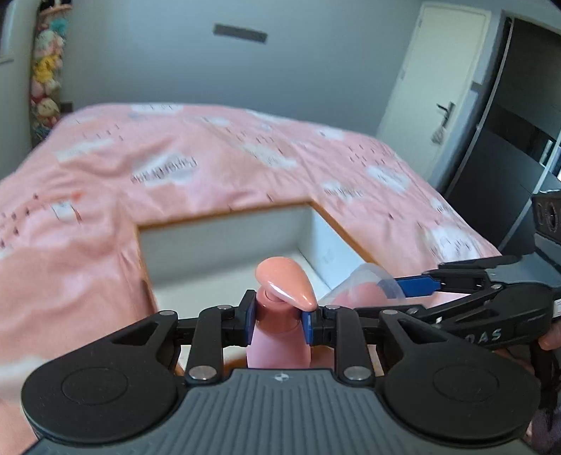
I want to know how far pixel x=491, y=135 is from the camera.
A: 1.5 metres
B: 0.8 metres
C: 2.9 metres
A
I want to know how far pixel x=486, y=196 is from the camera.
A: 1.6 metres
B: 0.8 metres
A
I want to know how far pixel x=453, y=59 is from the camera.
A: 1.1 metres
B: 0.7 metres
C: 0.5 metres
D: 1.6 metres
D
I want to know how far pixel x=381, y=77 is from the camera.
A: 10.1 metres
B: 2.2 metres
C: 21.7 metres
D: 4.7 metres
B
I want to know how far pixel x=458, y=126 is from the camera.
A: 1.7 metres
B: 0.4 metres
C: 0.8 metres
A
I want to know how far pixel x=351, y=208 is from the camera.
A: 0.2 metres
B: 0.3 metres
C: 0.7 metres
D: 0.5 metres
C
I'd like to know the distance between pixel x=453, y=59 and pixel x=458, y=126.
A: 1.0 metres
B: 0.7 metres
C: 1.6 metres
D: 0.4 metres
B
